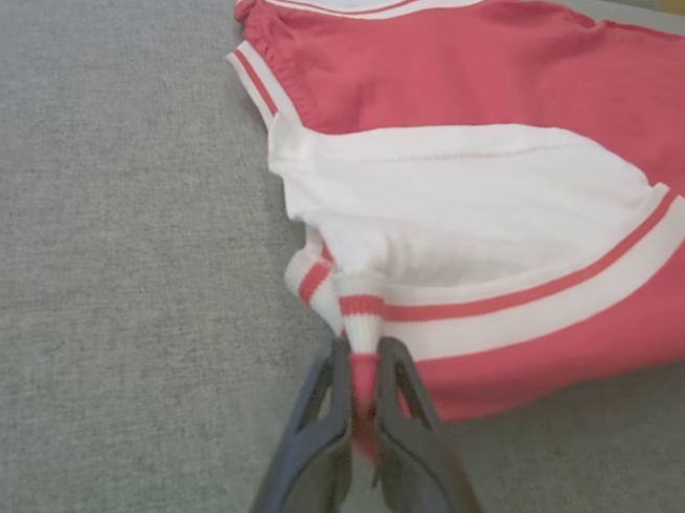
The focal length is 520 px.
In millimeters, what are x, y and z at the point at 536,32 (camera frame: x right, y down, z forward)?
(107, -123, 291)

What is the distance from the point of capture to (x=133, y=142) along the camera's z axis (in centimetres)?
19.1

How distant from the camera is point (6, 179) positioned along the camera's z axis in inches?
6.71

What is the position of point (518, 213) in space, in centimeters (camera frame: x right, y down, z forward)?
(5.8, -1.4, 16.9)

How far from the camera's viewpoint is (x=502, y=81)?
0.817ft

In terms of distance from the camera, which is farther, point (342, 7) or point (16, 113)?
point (342, 7)

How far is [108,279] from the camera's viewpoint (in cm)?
15.2

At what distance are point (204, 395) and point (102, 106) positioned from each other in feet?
0.42

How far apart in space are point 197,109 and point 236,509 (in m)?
0.15

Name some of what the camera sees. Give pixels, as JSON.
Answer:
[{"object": "garment", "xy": [633, 155]}]

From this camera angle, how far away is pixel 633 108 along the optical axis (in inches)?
10.29

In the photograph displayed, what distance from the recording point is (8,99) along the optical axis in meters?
0.20

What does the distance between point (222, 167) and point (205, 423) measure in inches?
3.77

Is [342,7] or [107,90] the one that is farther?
[342,7]

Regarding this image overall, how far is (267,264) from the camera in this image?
0.543 ft

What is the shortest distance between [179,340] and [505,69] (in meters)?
0.20

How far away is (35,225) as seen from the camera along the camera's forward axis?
160 mm
